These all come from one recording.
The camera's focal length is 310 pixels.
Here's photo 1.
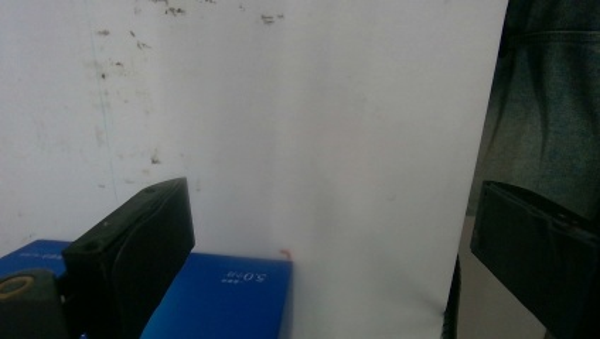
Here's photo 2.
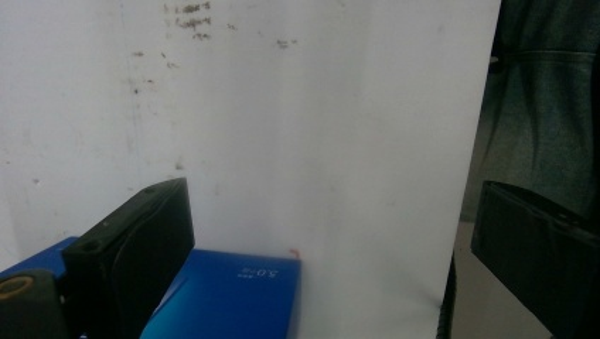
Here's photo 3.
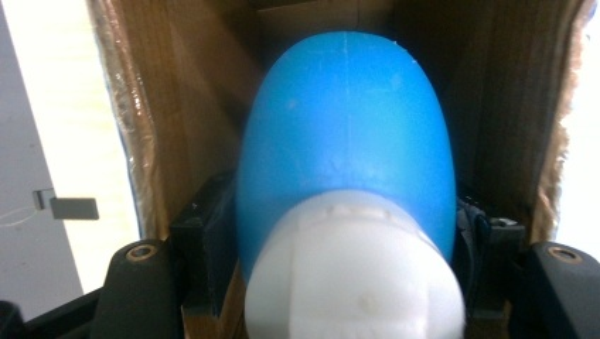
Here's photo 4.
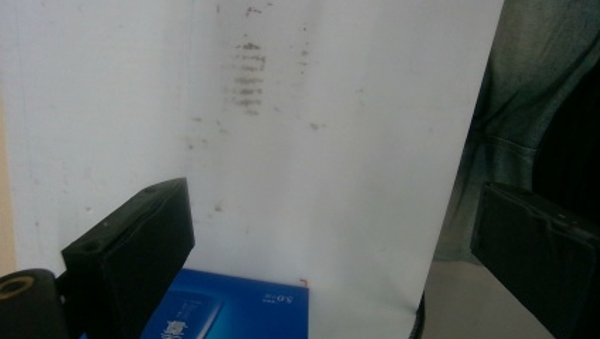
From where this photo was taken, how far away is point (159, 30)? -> About 31 cm from the camera.
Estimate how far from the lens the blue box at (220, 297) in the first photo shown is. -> I'd say 23 cm.
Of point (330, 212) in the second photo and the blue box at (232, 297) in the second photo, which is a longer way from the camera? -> My answer is point (330, 212) in the second photo.
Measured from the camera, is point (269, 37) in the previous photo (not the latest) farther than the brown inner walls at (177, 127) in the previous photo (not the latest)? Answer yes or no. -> yes
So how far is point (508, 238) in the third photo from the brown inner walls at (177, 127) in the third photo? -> I'd say 9 cm.
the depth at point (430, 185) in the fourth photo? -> The depth is 34 cm.
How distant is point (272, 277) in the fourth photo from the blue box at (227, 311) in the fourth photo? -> 7 cm or so.
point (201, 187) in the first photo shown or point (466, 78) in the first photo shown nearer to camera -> Point (466, 78) in the first photo shown is closer to the camera.
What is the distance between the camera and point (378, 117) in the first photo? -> The depth is 23 cm.
